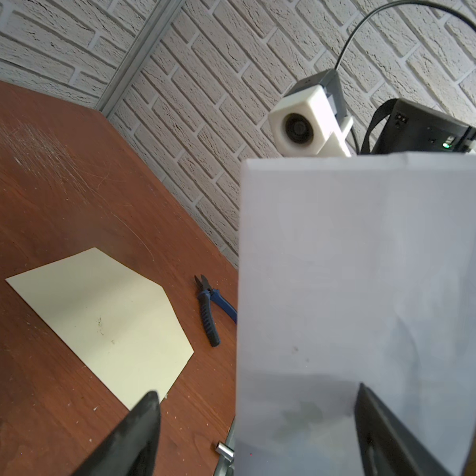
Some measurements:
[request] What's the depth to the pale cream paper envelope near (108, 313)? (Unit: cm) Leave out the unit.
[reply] 36.6
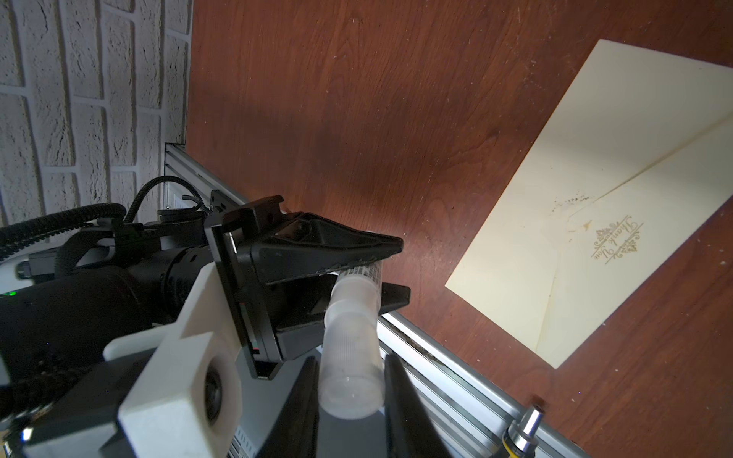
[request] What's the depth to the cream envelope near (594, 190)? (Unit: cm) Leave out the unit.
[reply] 19.6
